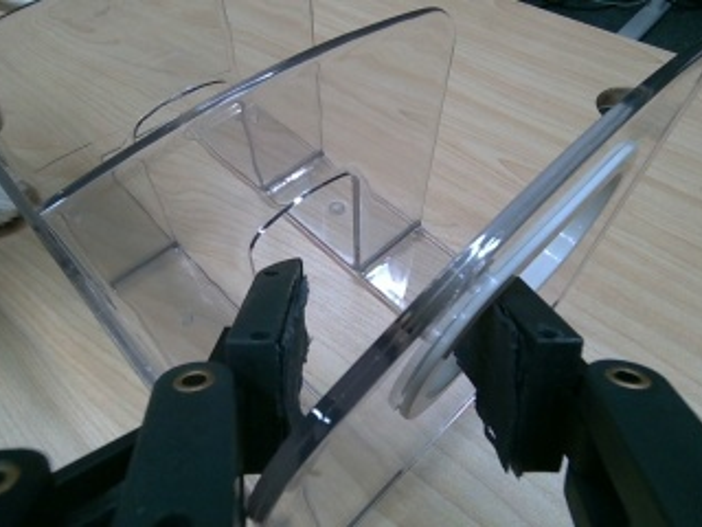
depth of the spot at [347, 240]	0.254 metres
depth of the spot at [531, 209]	0.078 metres
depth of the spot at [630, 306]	0.233 metres
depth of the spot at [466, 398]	0.201 metres
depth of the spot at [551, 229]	0.086 metres
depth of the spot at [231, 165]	0.284 metres
